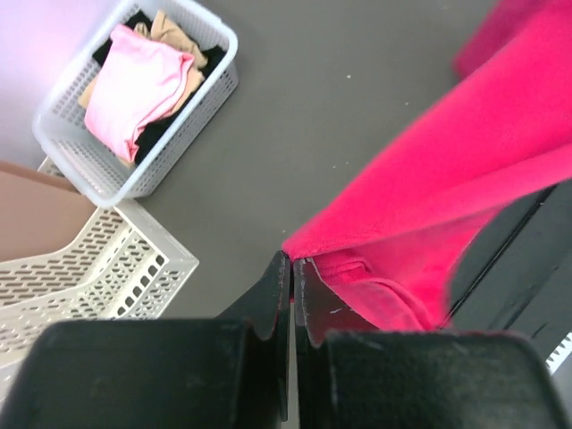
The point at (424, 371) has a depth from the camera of 3.1 cm.
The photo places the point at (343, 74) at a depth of 58.1 cm.
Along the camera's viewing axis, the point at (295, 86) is 60.3 cm out.
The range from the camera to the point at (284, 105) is 60.2 cm.
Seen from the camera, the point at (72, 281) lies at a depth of 62.5 cm.
